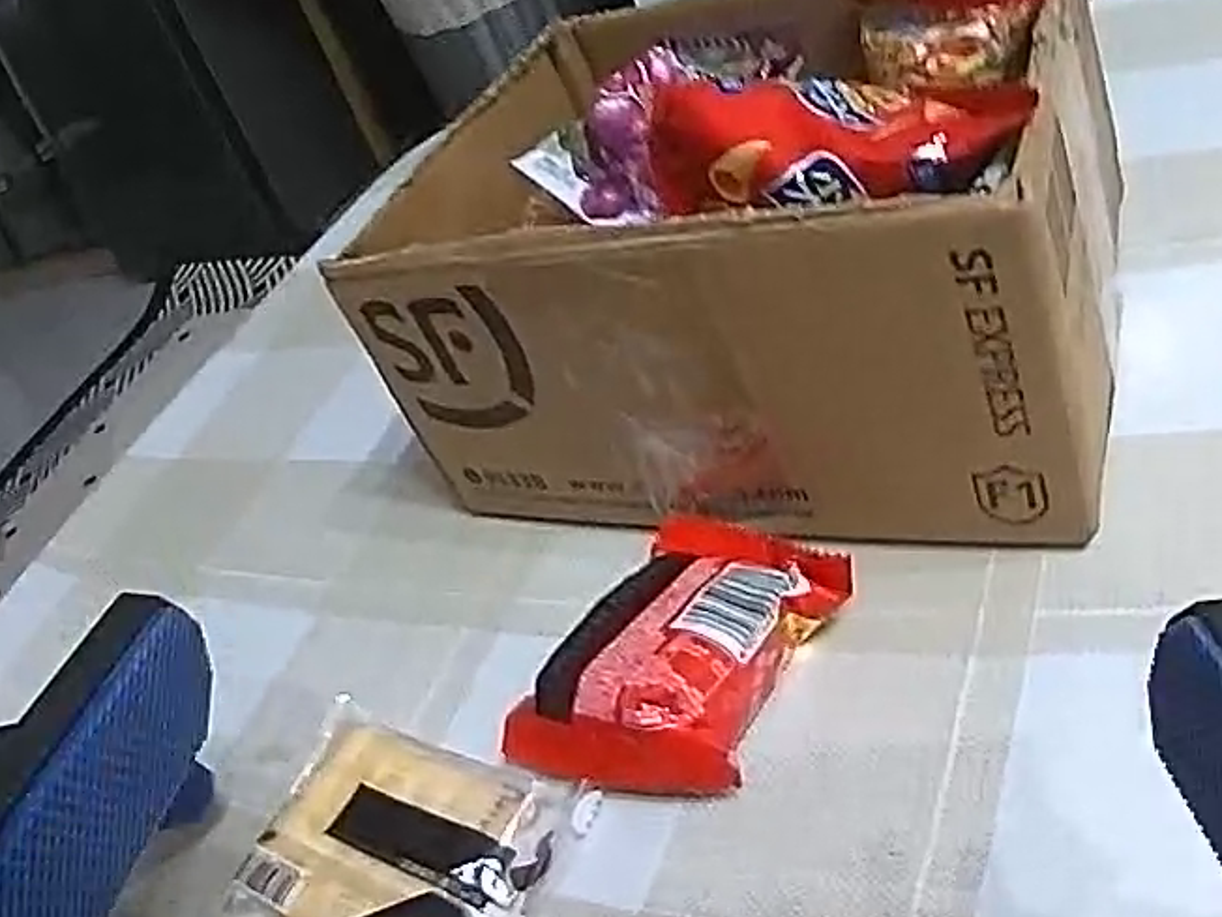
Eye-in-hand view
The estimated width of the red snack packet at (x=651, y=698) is 0.05 meters.
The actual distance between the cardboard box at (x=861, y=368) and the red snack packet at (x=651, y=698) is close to 0.09 meters.
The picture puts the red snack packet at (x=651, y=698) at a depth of 0.24 meters.
